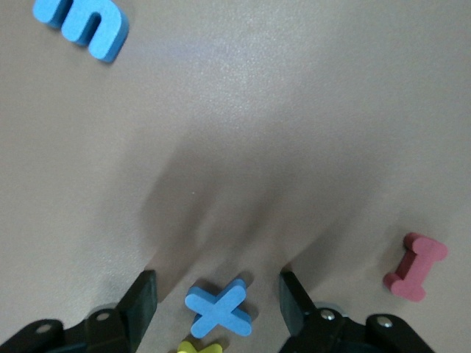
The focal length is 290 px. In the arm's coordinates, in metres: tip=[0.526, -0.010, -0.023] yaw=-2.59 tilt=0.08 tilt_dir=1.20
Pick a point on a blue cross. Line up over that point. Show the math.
Blue cross: pixel (216, 310)
Where the gripper would land: (218, 281)
Offset right in the image: about 0.002 m
Offset up in the image: about -0.003 m
Image right, in the arm's axes = (cos(yaw), sin(yaw)) = (cos(-2.59), sin(-2.59)) = (-0.852, -0.524)
Image up, in the arm's axes = (-sin(yaw), cos(yaw)) = (0.524, -0.852)
Move = offset right * image right + offset up * image up = 0.002 * (-0.852, -0.524) + (-0.003) * (0.524, -0.852) = (-0.003, 0.002) m
Goal = tip + move = (0.526, -0.010) + (-0.003, 0.002) = (0.523, -0.008) m
Distance to move = sqrt((-0.003)^2 + 0.002^2) = 0.004 m
Already lined up (within 0.02 m)? 0.004 < 0.02, so yes
